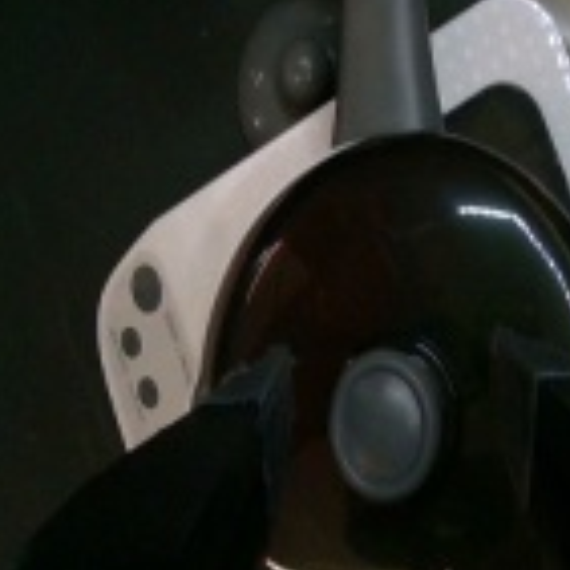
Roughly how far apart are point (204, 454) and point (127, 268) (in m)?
0.130

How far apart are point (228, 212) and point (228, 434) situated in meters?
0.113

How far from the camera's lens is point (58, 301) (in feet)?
0.900

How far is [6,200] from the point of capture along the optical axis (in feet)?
0.924

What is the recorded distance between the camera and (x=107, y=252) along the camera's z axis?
27.1cm

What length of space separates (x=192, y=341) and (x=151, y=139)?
0.087m

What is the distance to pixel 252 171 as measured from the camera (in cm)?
21.0

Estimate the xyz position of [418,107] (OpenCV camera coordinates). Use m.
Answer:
(0.036, -0.036, 0.169)

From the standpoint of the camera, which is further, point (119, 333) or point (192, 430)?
point (119, 333)

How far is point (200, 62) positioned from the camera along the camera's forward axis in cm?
26.9

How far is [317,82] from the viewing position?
9.56 inches

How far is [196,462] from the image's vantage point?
0.315 ft

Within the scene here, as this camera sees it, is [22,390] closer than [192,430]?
No

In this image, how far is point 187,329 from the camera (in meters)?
0.213

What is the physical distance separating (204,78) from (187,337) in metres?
0.095

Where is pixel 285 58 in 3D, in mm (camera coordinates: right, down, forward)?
(0, -66, 248)

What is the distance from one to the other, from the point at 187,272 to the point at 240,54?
0.287 feet

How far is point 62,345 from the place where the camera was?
27.3 centimetres

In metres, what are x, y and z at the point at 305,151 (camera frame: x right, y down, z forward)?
(0.007, -0.032, 0.208)

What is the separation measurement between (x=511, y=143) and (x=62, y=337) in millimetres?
187
